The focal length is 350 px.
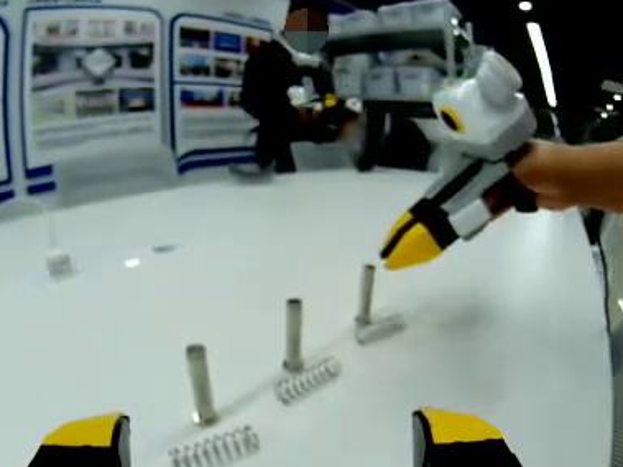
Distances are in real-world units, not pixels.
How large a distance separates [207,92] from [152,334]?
237.2 cm

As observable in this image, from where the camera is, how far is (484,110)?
0.780 ft

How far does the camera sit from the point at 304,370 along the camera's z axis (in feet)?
0.823

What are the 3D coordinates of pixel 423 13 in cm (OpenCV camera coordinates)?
(84.6, -156.1, 205.0)

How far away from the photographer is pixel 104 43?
65.13 inches

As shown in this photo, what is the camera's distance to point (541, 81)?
309.4cm

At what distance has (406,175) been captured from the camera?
157.4 cm

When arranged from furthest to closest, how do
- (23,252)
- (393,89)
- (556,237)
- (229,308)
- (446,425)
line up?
(393,89) > (556,237) > (23,252) > (229,308) > (446,425)

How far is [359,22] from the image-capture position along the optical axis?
249.8 cm

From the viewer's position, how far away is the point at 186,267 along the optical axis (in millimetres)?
443

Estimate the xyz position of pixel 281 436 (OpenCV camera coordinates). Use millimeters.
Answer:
(-15, 125, 189)

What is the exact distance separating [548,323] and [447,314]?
0.425 feet

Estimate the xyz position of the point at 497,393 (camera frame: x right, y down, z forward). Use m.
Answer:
(0.149, 0.120, 0.224)

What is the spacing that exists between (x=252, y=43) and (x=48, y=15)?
5.193 feet

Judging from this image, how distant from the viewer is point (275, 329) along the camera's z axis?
0.312 m

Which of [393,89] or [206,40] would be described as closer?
[206,40]

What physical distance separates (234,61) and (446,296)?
2.554 meters

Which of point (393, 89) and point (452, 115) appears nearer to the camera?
point (452, 115)

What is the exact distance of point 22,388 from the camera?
182mm

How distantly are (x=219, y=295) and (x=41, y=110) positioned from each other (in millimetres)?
1966

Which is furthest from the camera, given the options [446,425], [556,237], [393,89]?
[393,89]

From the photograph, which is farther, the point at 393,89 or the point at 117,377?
the point at 393,89

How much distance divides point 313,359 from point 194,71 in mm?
2424
